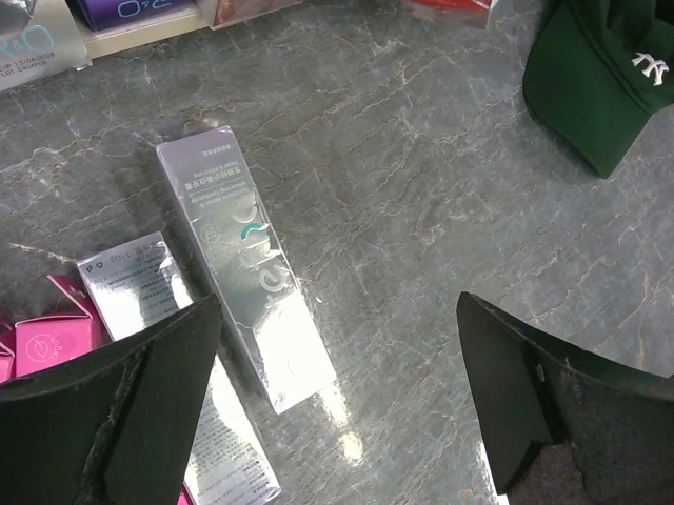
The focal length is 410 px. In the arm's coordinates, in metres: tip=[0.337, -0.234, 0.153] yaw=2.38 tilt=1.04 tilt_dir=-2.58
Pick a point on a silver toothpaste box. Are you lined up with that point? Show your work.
Silver toothpaste box: pixel (235, 241)
Going straight down, the gripper lands at: (274, 303)
Error right in the picture: about -0.023 m
Error up in the picture: about 0.036 m
Picture right, in the arm's axes = (cos(yaw), sin(yaw)) = (cos(2.38), sin(2.38)) = (-0.724, 0.690)
Picture up, in the arm's axes = (-sin(yaw), cos(yaw)) = (-0.690, -0.724)
Move = error right * picture right + error up * picture up = -0.023 * (-0.724, 0.690) + 0.036 * (-0.690, -0.724) = (-0.008, -0.042) m
New position = tip + move = (0.337, -0.234) + (-0.008, -0.042) = (0.329, -0.276) m
Distance to move = sqrt((-0.008)^2 + (-0.042)^2) = 0.043 m
Lined up (within 0.02 m)? 0.043 >= 0.02, so no
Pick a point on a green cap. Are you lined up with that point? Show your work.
Green cap: pixel (597, 78)
Going straight down, the gripper lands at: (274, 303)
Error right in the picture: about 0.290 m
Error up in the picture: about 0.196 m
Picture right, in the arm's axes = (cos(yaw), sin(yaw)) = (cos(2.38), sin(2.38)) = (-0.724, 0.690)
Picture up, in the arm's axes = (-sin(yaw), cos(yaw)) = (-0.690, -0.724)
Move = error right * picture right + error up * picture up = 0.290 * (-0.724, 0.690) + 0.196 * (-0.690, -0.724) = (-0.345, 0.058) m
New position = tip + move = (0.337, -0.234) + (-0.345, 0.058) = (-0.008, -0.176) m
Distance to move = sqrt((-0.345)^2 + 0.058^2) = 0.350 m
Lined up (within 0.02 m)? 0.350 >= 0.02, so no
